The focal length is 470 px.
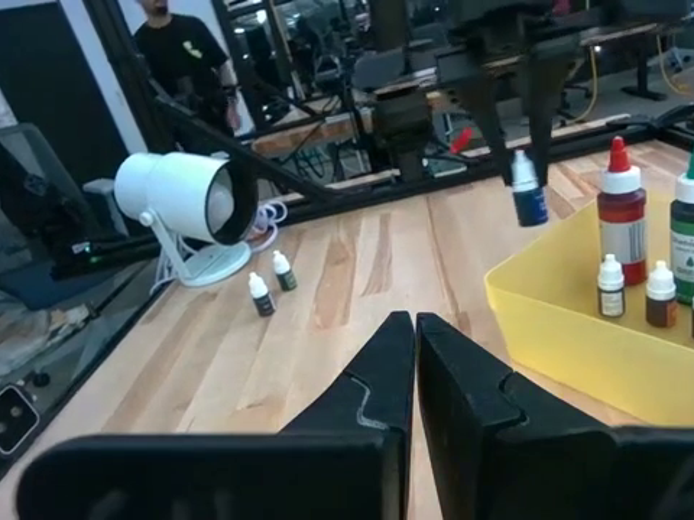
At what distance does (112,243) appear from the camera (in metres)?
0.826

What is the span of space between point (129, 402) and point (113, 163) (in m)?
2.861

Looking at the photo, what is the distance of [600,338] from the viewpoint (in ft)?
0.828

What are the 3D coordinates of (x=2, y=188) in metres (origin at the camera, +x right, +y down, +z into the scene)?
(-0.528, -0.110, 0.749)

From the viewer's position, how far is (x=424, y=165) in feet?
2.424

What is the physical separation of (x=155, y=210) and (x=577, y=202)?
1.671ft

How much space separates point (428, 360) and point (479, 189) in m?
0.628

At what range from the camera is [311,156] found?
5.754ft

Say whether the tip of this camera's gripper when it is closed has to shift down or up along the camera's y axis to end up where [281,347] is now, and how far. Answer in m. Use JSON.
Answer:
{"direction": "down", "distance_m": 0.064}

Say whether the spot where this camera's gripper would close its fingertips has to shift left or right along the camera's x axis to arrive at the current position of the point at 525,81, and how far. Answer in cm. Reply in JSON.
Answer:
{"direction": "right", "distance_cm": 8.8}

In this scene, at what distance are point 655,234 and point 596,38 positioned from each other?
0.201 meters

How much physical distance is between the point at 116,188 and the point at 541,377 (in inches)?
21.76

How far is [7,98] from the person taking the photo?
2671 millimetres

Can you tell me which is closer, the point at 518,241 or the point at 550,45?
the point at 550,45

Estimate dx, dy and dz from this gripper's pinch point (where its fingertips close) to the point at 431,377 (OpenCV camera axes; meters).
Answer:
(-0.002, 0.004, -0.022)

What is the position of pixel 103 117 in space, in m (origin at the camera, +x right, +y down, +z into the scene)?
(-1.448, -0.850, 2.878)

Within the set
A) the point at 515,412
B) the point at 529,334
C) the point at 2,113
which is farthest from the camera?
the point at 2,113

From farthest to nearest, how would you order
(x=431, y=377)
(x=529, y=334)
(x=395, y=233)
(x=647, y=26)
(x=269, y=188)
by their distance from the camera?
(x=269, y=188) > (x=395, y=233) > (x=529, y=334) > (x=647, y=26) > (x=431, y=377)

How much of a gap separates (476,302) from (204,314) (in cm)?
31.4

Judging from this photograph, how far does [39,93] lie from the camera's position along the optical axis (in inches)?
107.39

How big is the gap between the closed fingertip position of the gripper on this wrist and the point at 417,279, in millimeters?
386

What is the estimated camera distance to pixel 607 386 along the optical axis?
0.270m

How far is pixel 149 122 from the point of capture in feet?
2.313

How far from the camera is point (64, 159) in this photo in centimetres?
280.5

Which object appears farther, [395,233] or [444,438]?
[395,233]

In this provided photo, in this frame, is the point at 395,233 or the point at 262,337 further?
the point at 395,233

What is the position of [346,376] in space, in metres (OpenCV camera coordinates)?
(0.000, 0.018, 0.074)
